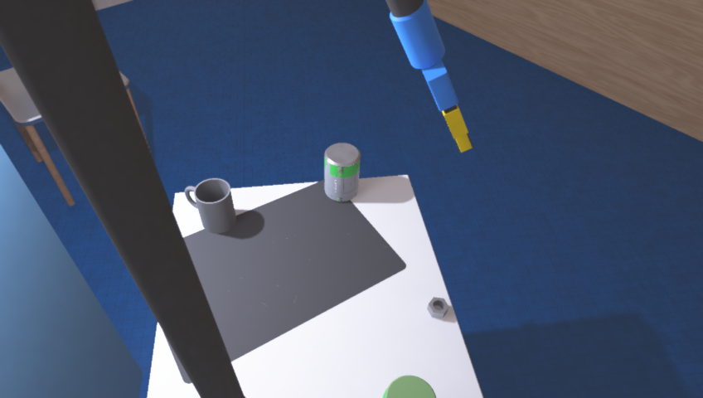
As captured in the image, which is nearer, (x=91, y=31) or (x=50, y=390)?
(x=91, y=31)

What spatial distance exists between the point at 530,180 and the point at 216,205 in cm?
181.7

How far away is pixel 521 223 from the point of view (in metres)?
2.15

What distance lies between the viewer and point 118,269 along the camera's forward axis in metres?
1.90

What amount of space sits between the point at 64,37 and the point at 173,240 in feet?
0.48

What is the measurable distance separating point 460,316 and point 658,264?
910mm

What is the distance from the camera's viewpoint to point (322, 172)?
7.660ft

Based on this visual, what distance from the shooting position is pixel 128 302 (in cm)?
180.3

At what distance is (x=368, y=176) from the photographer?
2326mm

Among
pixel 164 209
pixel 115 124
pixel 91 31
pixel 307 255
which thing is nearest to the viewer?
pixel 91 31

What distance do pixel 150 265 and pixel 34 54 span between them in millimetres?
149

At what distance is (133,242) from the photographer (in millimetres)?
288

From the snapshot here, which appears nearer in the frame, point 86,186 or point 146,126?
point 86,186

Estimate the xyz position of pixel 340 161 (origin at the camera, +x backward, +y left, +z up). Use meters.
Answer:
(-0.979, 0.023, 0.076)

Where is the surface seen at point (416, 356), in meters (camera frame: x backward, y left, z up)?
(-0.810, -0.109, -0.264)

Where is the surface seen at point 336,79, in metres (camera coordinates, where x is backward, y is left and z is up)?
(-2.907, 0.092, 0.718)

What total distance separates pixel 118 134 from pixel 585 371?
1824 millimetres

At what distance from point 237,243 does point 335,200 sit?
226 millimetres

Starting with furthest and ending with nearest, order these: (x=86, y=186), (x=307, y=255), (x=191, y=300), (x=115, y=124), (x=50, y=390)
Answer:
(x=50, y=390)
(x=307, y=255)
(x=191, y=300)
(x=86, y=186)
(x=115, y=124)

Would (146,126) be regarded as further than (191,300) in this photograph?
Yes

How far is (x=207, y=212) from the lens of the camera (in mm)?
935

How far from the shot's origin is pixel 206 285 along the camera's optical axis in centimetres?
89.2

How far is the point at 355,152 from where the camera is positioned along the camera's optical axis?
1000mm
